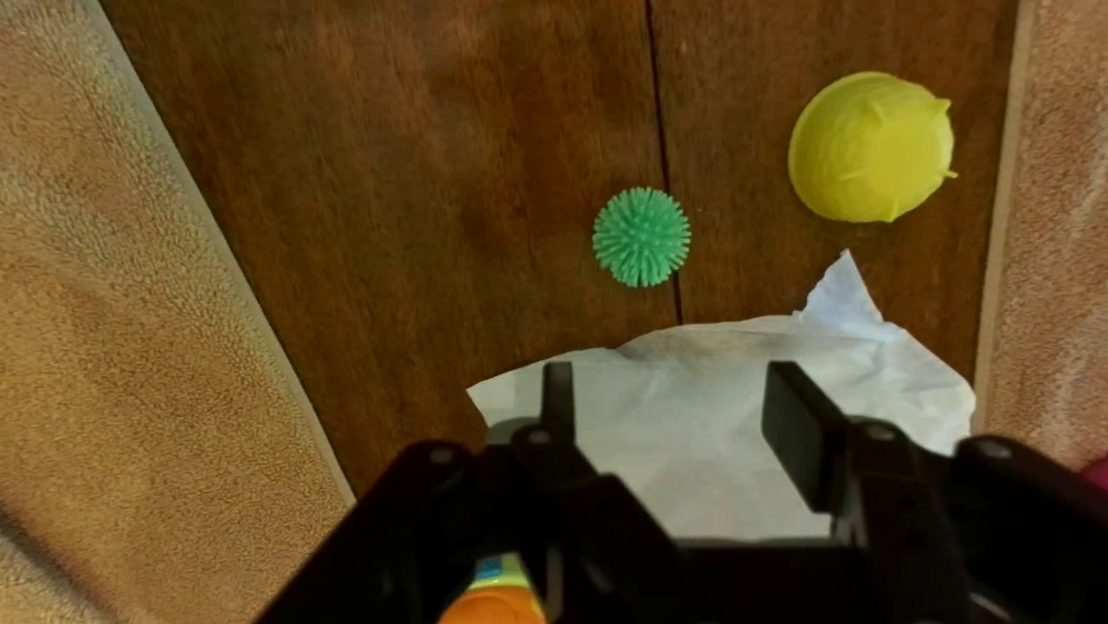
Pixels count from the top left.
How far should the jaws open to grab the green ball? Reply in plain English.
Answer:
The true width of the green ball is 1.6 inches.
How far away does the yellow dome-shaped cup sit from the point where this was shot? Reply in plain English.
Answer:
In camera coordinates, the yellow dome-shaped cup has a depth of 9.2 inches.
Estimate the camera's range to the green ball. Reply in plain English.
Answer:
Relative to the camera, the green ball sits at a depth of 10.5 inches.
